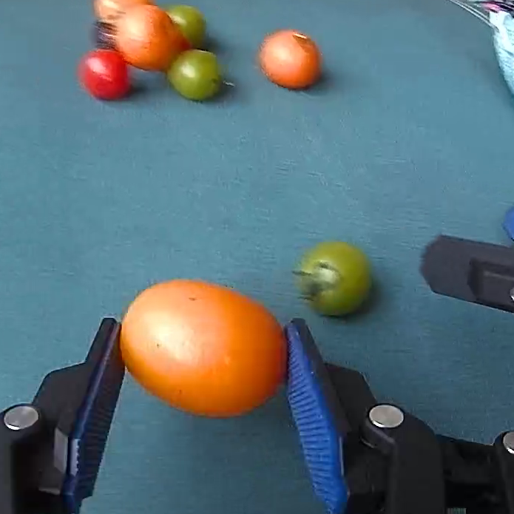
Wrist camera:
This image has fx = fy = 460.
Question: To correct an aim that landed on the orange oval fruit located at 206,348 when the orange tomato located at 288,58 was the target, which way in the image should it move, right or left?
Answer: Right

Question: If a scanner read the photo column by column starting from the right, which would it reach first: the orange oval fruit located at 206,348 or the orange tomato located at 288,58?
Answer: The orange tomato

Question: Viewed upside down, would the green tomato located at 334,275 look lower in the photo than the orange tomato located at 288,58?
Answer: No

Question: Suppose a cable pulls the green tomato located at 334,275 and the orange oval fruit located at 206,348 toward the lens at the same speed. Does the orange oval fruit located at 206,348 arrive first?
Answer: Yes

